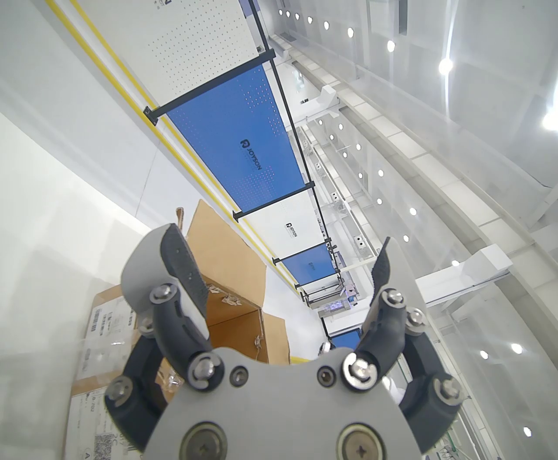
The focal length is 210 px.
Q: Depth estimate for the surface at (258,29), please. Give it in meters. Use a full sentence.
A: From the look of it, the surface at (258,29) is 1.48 m from the camera.
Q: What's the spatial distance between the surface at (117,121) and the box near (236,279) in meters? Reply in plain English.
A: Straight-line distance, the surface at (117,121) to the box near (236,279): 1.64 m.
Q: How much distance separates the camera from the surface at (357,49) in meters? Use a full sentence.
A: The distance from the camera to the surface at (357,49) comes out to 7.63 m.
